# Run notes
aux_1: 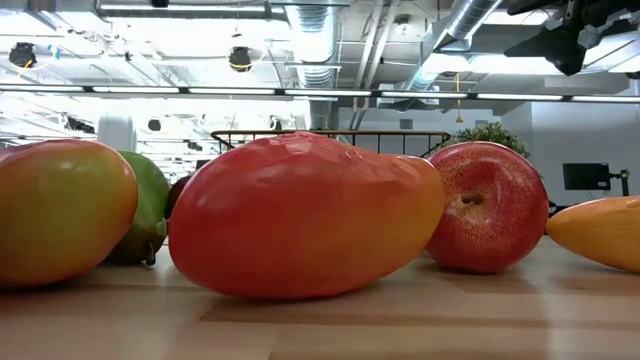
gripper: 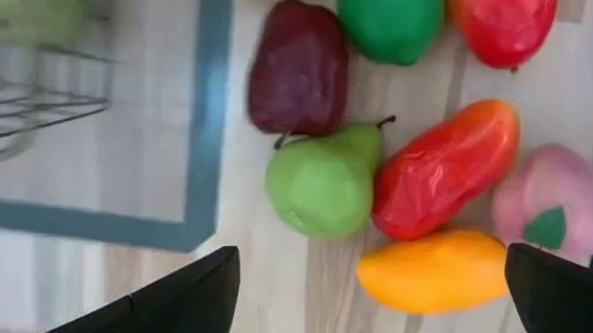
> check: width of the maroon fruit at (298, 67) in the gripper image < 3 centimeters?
no
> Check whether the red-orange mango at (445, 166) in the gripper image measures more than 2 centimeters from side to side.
yes
